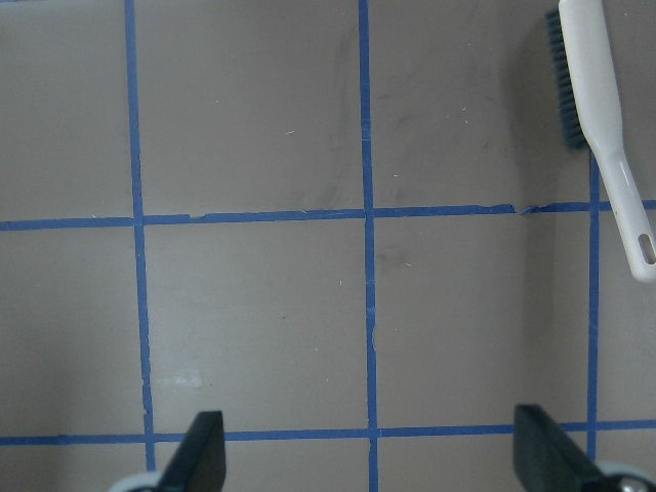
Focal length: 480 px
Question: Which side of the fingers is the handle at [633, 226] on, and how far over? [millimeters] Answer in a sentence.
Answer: The arm's lateral step to align the jaws with the handle at [633, 226] is 254 mm to the right.

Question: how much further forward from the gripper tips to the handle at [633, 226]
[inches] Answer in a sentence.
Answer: Along the tool axis, the handle at [633, 226] sits beyond the tool tip by 10.5 in.

